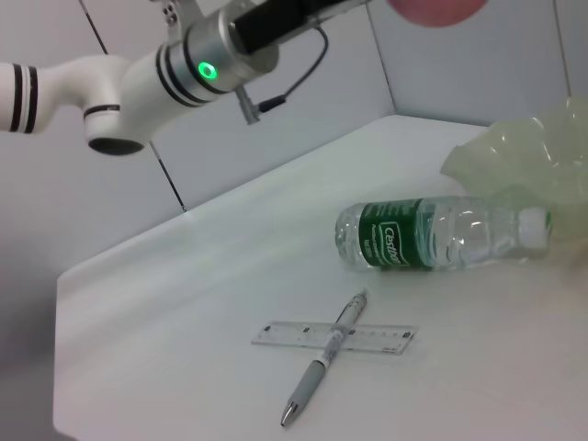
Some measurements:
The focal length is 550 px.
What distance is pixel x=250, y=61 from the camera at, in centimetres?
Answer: approx. 43.1 centimetres
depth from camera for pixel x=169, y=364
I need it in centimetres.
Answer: approx. 49.1 centimetres
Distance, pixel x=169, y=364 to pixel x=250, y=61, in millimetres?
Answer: approx. 267 millimetres
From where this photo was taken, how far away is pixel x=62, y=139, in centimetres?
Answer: approx. 77.9 centimetres
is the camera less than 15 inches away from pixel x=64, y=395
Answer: no
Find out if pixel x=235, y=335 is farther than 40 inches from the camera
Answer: no
